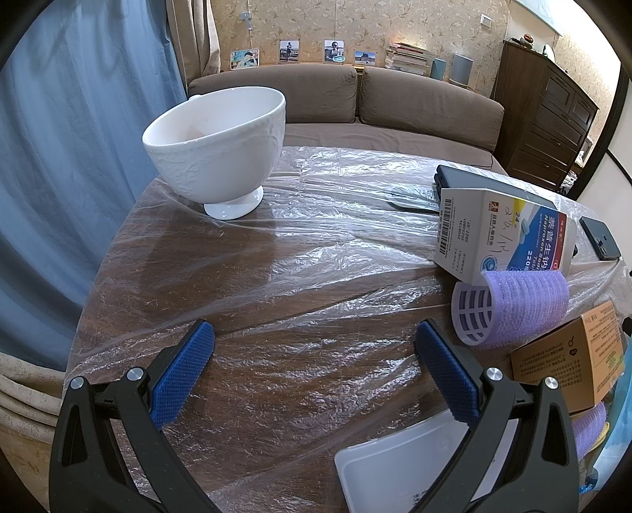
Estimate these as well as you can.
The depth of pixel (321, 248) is 5.5 inches.
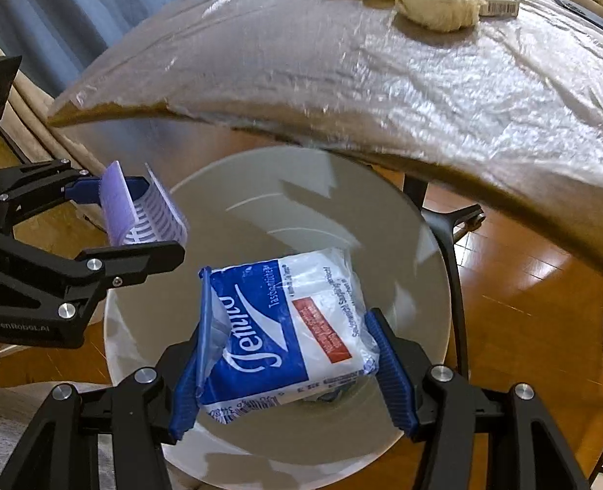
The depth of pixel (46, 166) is 5.9 inches.
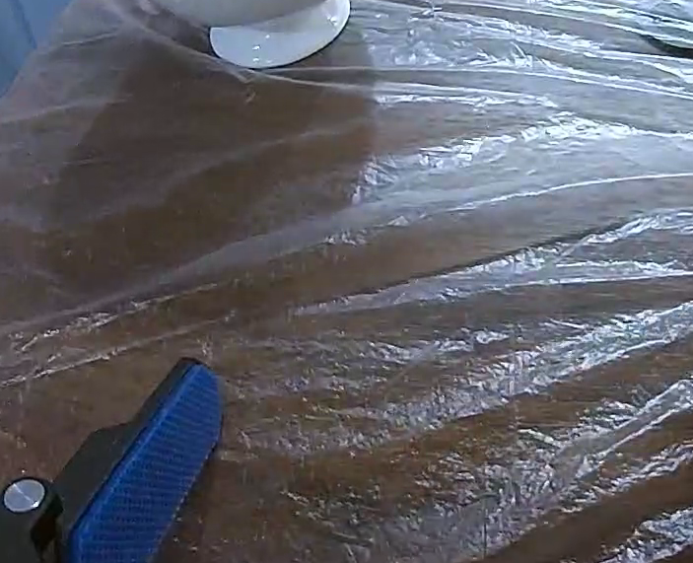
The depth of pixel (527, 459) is 4.0 inches.
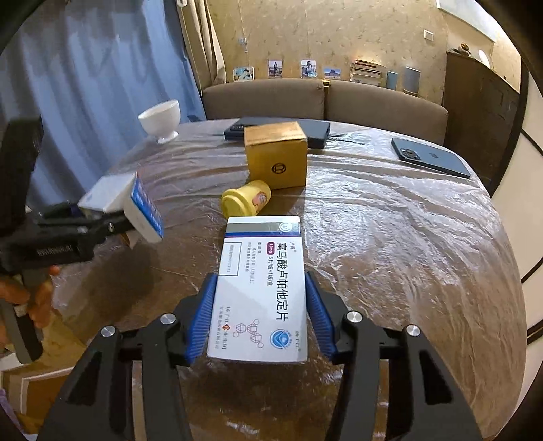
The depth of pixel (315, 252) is 6.1 inches.
